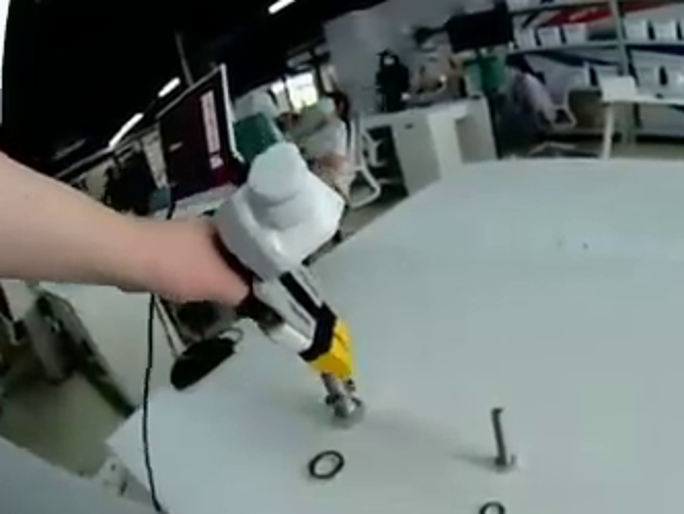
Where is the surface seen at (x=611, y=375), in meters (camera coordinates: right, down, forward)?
(0.240, 0.098, 0.325)

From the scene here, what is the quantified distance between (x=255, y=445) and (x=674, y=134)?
16.587 feet

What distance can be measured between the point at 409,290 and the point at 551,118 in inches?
153.30

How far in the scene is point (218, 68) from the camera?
29.09 inches

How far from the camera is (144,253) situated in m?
0.284

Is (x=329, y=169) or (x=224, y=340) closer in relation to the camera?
(x=224, y=340)

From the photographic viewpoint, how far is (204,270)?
0.994 feet

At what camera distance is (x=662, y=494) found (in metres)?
0.201

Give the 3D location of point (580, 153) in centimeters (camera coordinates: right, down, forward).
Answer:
(214.2, -107.8, 357.6)

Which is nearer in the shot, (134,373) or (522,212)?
(522,212)

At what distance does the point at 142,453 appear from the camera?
47.3 centimetres

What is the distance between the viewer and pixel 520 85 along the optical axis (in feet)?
12.067

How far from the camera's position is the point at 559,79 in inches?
174.56

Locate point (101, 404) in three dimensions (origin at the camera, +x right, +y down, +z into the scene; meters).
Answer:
(-1.740, 0.907, 2.615)

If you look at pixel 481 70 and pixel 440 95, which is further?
pixel 440 95

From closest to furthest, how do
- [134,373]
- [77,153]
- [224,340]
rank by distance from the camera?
1. [224,340]
2. [134,373]
3. [77,153]

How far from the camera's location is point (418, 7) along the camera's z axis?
4858 mm

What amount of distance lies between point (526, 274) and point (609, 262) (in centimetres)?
11.7

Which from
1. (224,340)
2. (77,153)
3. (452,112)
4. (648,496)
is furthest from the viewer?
(77,153)

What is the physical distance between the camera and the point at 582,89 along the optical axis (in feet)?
13.740

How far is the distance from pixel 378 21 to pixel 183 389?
5531 mm

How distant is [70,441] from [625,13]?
20.863 ft

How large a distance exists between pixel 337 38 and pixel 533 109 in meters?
2.741
